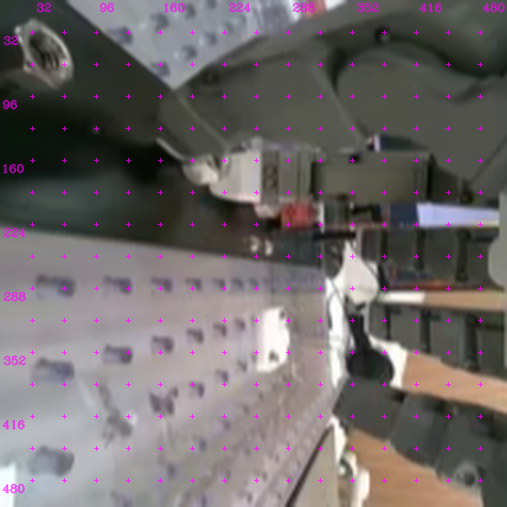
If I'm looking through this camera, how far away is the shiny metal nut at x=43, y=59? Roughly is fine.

Approx. 0.08 m

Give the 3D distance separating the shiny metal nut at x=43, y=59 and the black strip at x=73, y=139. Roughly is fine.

Approx. 0.03 m

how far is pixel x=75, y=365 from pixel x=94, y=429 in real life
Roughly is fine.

Approx. 0.02 m

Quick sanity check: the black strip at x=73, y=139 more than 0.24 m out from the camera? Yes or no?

No

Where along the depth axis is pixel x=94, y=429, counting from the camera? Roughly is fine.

Approx. 0.11 m

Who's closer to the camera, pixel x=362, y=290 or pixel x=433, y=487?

Pixel x=362, y=290

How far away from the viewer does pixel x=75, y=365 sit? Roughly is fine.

Approx. 0.11 m

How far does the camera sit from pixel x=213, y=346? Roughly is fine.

Approx. 0.19 m

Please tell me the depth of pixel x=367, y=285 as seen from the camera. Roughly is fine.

Approx. 1.20 m

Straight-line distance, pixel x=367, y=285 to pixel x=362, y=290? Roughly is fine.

Approx. 0.02 m

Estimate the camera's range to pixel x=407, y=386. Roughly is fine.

Approx. 2.38 m

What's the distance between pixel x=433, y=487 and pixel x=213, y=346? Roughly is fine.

Approx. 2.82 m

